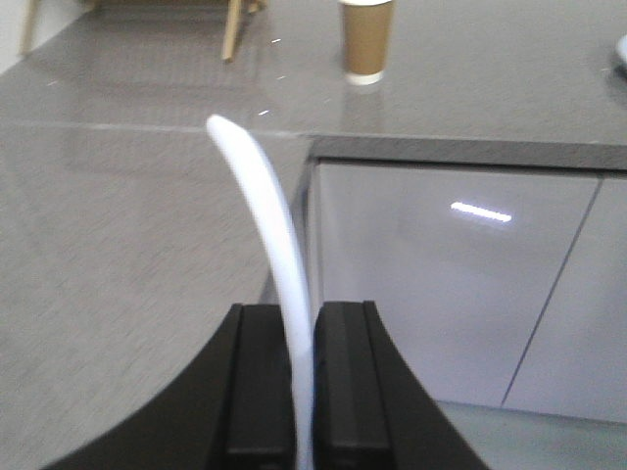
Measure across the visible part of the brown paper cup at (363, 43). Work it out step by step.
True span ≈ 7.4 cm
Edges: (343, 43), (388, 43)
Apparent span = 388 - 343 = 45 px
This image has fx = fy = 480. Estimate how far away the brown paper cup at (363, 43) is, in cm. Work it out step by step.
Distance = focal length × true span / apparent span = 480 × 7.4 / 45 = 78.9 cm
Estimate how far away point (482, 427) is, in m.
1.160
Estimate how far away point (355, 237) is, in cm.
83.4
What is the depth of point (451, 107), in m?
0.735
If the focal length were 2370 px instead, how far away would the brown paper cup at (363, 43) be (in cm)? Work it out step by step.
Distance = focal length × true span / apparent span = 2370 × 7.4 / 45 = 389.7 cm
